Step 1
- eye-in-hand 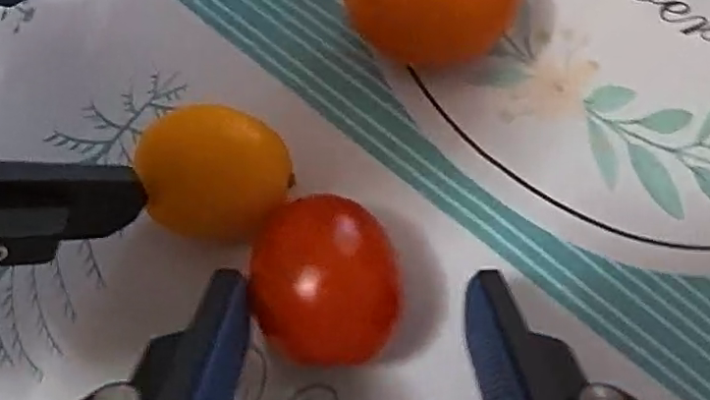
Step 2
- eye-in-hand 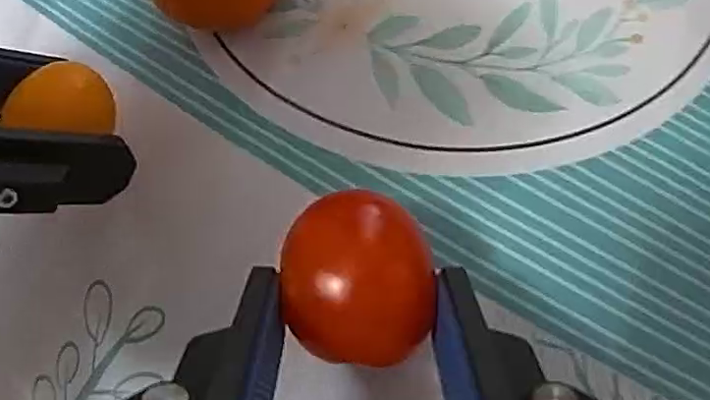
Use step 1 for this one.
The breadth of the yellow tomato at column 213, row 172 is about 4 cm.
